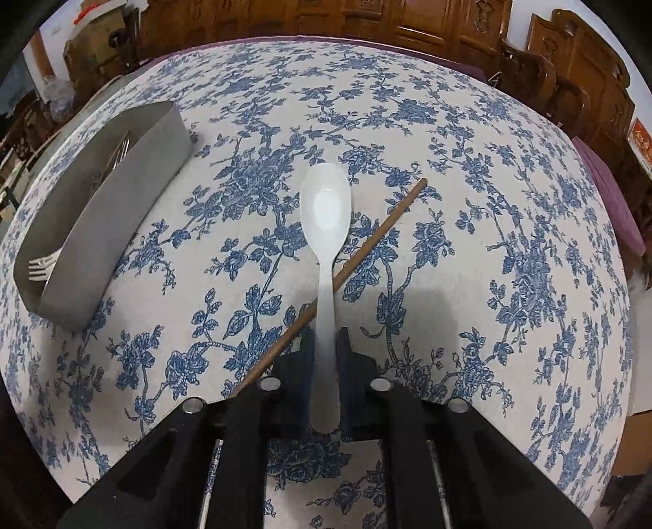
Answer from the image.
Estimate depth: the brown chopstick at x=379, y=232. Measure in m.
Close to 0.154 metres.
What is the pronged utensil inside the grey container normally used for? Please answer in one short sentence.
It is normally used for picking up and eating food.
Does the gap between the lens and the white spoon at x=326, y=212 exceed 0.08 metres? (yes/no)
yes
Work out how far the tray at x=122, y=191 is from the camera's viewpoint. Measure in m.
Maybe 0.132 metres.
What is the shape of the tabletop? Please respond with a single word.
Round
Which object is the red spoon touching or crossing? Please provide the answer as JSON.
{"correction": "The spoon is white, not red.", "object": "a thin brown stick resembling a chopstick"}
